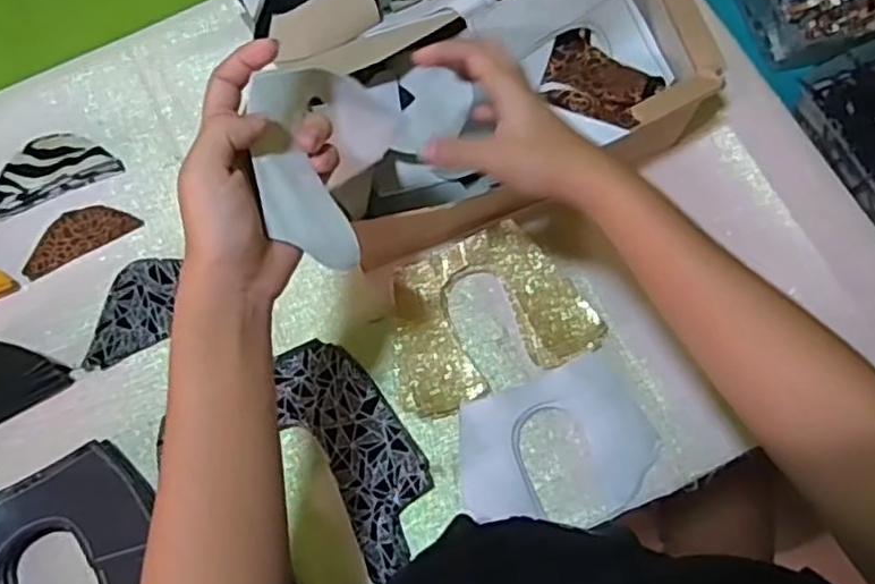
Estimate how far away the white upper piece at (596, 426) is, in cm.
57.4
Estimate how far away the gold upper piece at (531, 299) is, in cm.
59.7
